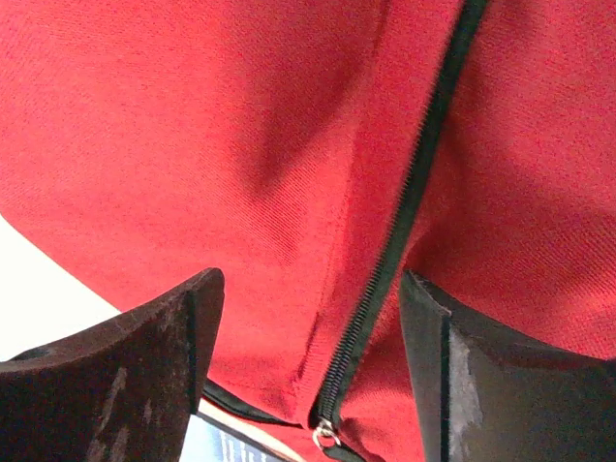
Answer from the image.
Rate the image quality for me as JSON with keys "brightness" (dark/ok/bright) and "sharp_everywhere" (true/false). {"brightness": "bright", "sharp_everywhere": false}
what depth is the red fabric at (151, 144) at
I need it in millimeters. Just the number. 164
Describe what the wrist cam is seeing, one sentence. A close-up of red fabric with a dark zipper or trim strip running down it, with two dark gripper fingers at the bottom corners and a bright white area at the left.
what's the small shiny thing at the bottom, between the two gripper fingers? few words a small metal ring or zipper pull
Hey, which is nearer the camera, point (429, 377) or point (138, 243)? point (429, 377)
